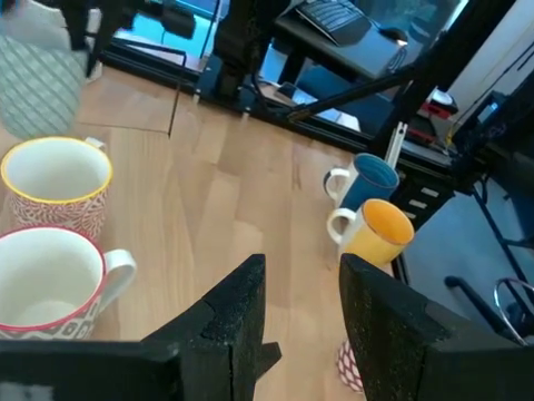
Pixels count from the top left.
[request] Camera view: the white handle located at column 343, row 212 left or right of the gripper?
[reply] right
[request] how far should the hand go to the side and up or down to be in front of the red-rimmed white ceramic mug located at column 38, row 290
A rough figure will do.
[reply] left: 8 in, then down: 5 in
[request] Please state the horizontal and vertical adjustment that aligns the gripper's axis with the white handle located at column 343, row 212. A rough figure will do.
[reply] right: 4 in, then down: 6 in
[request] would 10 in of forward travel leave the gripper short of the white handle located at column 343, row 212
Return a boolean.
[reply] true
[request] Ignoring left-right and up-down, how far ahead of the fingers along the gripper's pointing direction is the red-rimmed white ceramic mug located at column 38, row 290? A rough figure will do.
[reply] about 6 in
